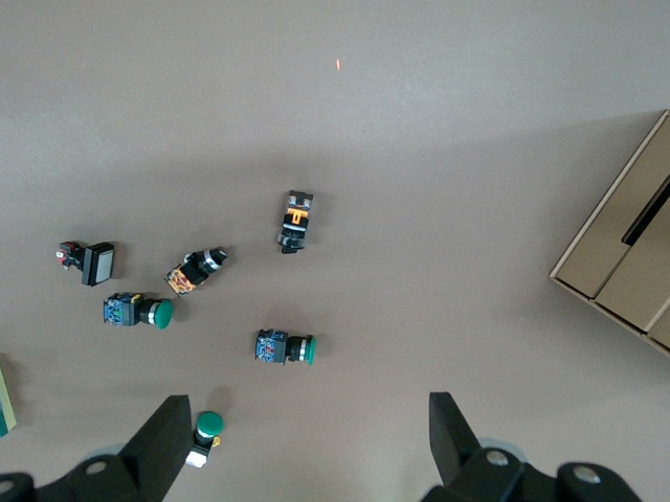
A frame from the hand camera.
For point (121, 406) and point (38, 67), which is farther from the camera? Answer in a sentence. Between point (121, 406) and point (38, 67), the greater distance from the camera belongs to point (121, 406).
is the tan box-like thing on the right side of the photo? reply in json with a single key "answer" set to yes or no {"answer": "yes"}
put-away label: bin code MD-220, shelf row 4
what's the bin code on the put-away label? the bin code is MD-220.
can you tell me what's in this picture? a plain grey surface with several small switch-like parts scattered on it, some with green caps, plus a tan box-like object on the right and black gripper fingers at the bottom.
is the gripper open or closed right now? it's open.
